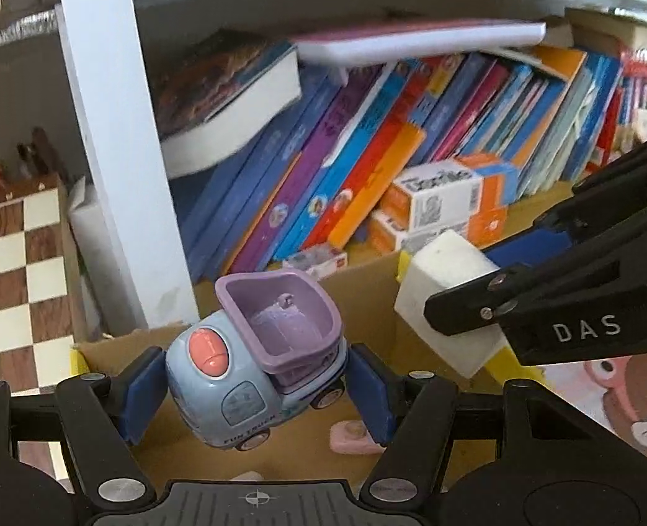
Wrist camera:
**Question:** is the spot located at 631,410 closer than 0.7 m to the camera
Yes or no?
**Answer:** yes

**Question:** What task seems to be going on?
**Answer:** Moving toys with grippers

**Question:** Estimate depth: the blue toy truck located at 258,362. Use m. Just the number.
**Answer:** 0.119

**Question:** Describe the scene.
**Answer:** A black gripper with blue pads holds a small toy vehicle over an open cardboard box, while another black gripper reaches in from the right near a white block. Behind them is a shelf of colourful books, with small white and orange boxes in front. A checkered board stands at the left.

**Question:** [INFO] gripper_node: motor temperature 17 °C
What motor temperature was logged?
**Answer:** 17 °C

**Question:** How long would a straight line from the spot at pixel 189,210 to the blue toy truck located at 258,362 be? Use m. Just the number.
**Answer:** 0.293

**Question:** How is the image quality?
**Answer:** The image is fairly clear and evenly lit, with some softness in the details.

